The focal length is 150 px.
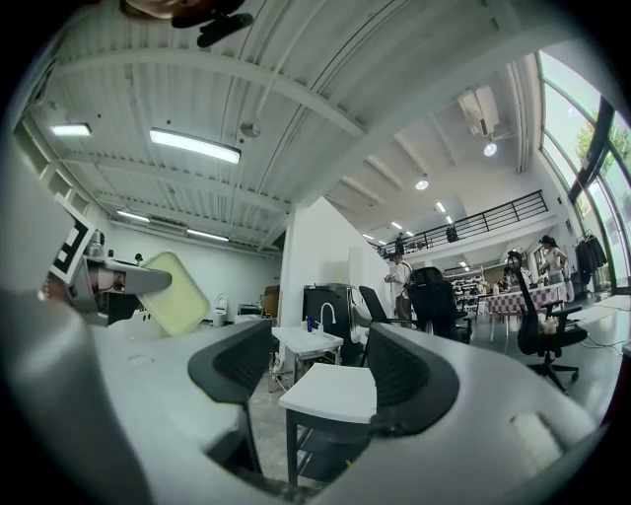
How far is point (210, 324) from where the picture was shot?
358.8cm

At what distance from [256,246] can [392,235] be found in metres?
6.934

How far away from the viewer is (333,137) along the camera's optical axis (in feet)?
4.772

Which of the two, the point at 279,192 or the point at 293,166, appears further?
the point at 279,192

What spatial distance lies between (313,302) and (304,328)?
15.65 inches

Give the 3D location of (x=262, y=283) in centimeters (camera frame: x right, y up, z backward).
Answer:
(-195.6, -121.6, -498.9)

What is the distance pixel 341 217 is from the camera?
166.99 inches

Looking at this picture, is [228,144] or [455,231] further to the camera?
[455,231]

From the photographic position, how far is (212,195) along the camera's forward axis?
2.490m

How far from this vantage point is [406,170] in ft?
17.648

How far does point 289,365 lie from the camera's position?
62.96 inches

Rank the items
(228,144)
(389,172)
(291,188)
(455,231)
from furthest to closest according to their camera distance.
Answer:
1. (389,172)
2. (455,231)
3. (291,188)
4. (228,144)

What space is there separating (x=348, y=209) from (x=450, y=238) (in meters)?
5.307

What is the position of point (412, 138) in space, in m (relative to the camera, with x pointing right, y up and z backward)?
(3.255, 3.814, -3.880)

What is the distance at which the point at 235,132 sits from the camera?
4.368 ft

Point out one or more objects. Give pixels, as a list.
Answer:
- tilted slab [171, 294]

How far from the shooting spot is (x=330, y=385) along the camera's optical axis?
51.1 cm

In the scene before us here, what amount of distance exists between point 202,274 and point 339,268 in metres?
4.242
